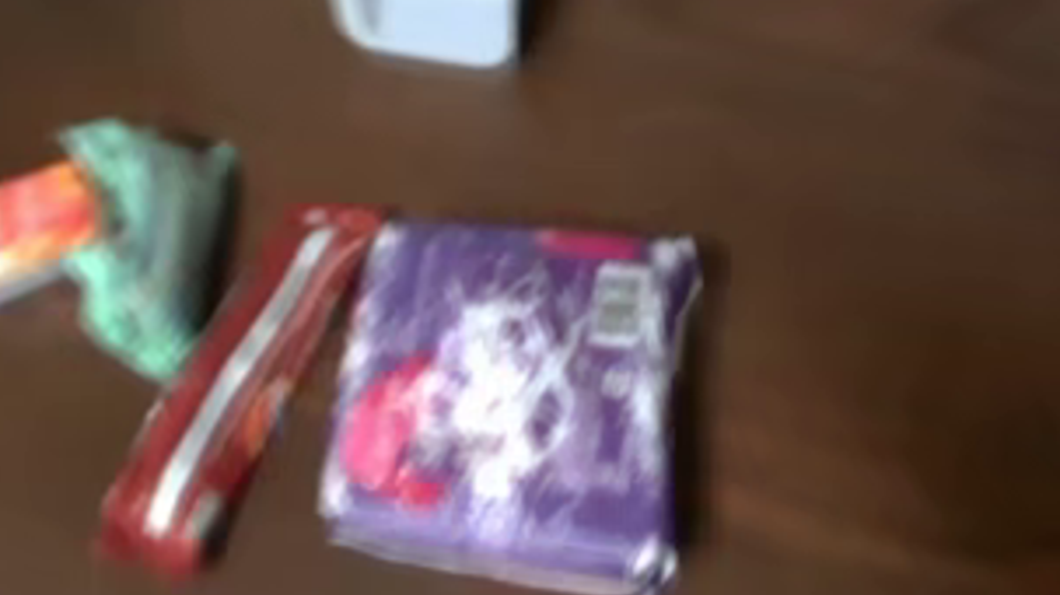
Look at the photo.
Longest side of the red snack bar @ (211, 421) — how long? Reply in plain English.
It measures roughly 6.5 inches.
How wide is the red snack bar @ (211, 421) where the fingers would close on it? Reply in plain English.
Looks like 1.6 inches.
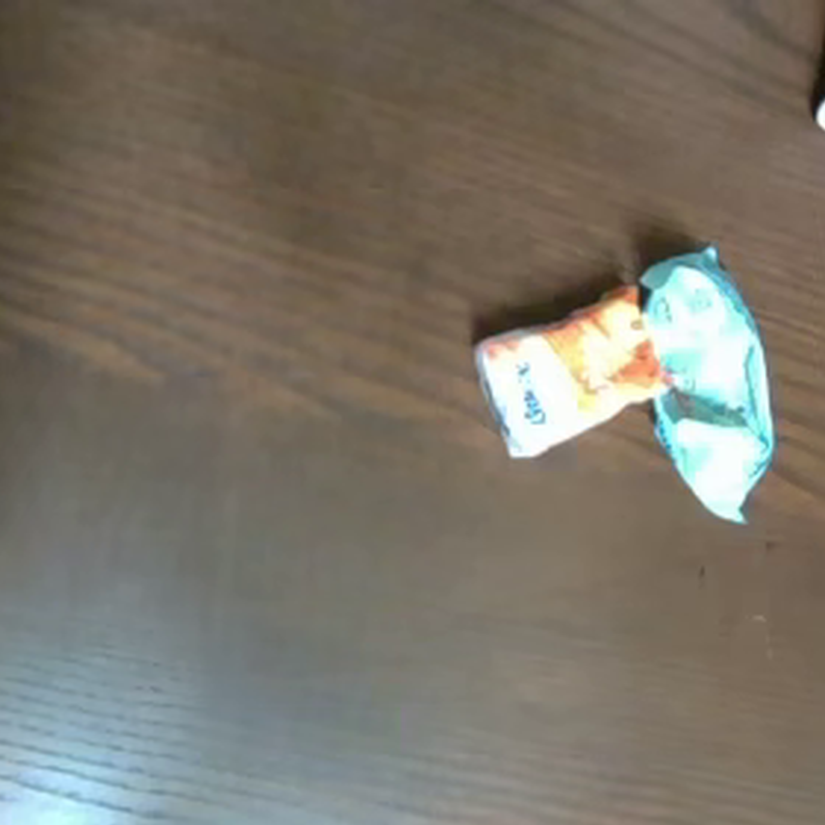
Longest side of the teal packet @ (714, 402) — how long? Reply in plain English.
It measures roughly 4.7 inches.
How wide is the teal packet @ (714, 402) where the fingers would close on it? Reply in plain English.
Looks like 1.7 inches.
